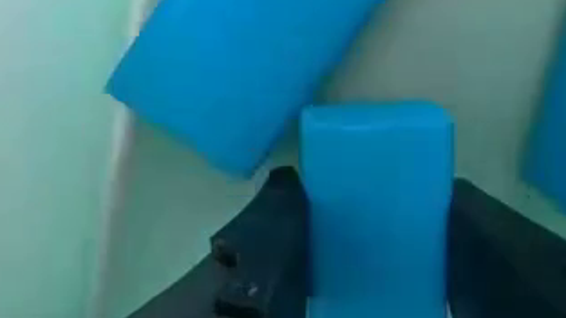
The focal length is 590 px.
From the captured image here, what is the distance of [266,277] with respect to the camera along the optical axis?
0.221ft

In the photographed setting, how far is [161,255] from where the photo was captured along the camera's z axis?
0.13 meters

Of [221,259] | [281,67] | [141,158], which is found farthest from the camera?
[141,158]

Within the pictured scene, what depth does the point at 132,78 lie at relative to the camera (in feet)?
0.32

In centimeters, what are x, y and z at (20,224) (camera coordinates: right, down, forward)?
(-5.4, 1.3, 12.7)

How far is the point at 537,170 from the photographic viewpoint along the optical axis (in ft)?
0.37

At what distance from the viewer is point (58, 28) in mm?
113

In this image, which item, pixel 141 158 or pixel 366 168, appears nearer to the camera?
pixel 366 168

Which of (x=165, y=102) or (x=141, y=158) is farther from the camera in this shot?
(x=141, y=158)

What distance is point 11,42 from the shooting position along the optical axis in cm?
11.4

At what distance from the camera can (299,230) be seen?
3.26 inches

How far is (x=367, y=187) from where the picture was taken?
0.09m

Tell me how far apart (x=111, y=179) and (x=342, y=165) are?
0.05 metres

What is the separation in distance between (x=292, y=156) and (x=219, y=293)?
2.16 inches

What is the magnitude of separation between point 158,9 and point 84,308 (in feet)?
0.24

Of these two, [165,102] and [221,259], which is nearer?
[221,259]

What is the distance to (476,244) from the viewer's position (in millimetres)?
81

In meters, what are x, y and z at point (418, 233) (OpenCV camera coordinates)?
(0.022, 0.012, 0.095)

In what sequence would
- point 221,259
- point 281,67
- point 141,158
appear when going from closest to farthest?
1. point 221,259
2. point 281,67
3. point 141,158

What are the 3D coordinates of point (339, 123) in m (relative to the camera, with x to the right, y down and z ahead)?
(0.009, -0.006, 0.091)

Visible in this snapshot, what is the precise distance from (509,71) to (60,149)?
0.299 feet
